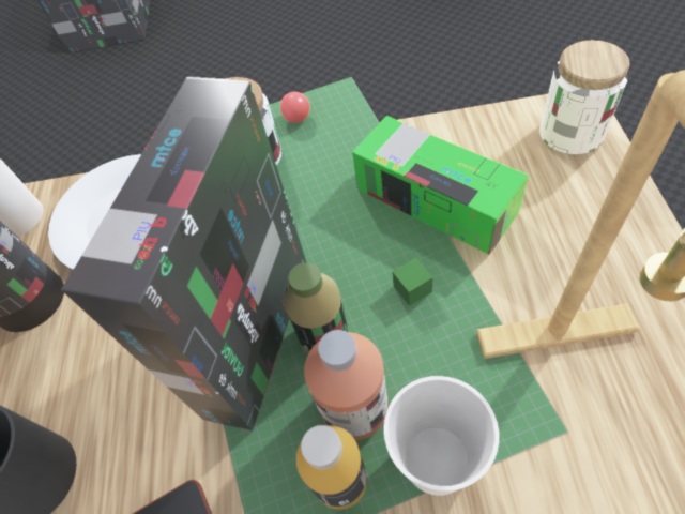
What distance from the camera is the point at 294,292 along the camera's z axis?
19.64 inches

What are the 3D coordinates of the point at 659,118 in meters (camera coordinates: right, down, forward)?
(0.184, -0.080, 0.313)

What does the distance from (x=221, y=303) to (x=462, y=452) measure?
269 millimetres

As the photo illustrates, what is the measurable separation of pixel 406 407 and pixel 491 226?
228 mm

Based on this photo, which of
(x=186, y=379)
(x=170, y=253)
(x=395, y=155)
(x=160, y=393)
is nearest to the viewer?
(x=170, y=253)

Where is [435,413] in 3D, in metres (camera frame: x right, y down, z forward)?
(0.086, 0.146, 0.503)

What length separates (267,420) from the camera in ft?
1.814

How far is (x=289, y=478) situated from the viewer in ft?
1.703

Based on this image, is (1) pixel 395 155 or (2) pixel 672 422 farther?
(1) pixel 395 155

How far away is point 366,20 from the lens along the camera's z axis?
1963 mm

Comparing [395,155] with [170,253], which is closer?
[170,253]

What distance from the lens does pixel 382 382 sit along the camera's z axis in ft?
1.537

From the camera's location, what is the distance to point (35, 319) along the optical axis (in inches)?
25.24

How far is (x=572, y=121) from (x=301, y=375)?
44.1 cm

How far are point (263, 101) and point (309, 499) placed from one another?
463 millimetres

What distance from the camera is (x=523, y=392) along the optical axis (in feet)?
1.767

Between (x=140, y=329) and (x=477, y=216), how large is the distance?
376 millimetres

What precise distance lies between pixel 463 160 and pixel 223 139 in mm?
323

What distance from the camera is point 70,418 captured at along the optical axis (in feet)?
1.903

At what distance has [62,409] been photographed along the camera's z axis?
1.924 feet

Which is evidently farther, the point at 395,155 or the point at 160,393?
the point at 395,155

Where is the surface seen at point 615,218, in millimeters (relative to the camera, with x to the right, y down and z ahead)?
(198, -27, 390)

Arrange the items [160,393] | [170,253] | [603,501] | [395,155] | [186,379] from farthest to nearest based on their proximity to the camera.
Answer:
[395,155] > [160,393] > [603,501] > [186,379] > [170,253]
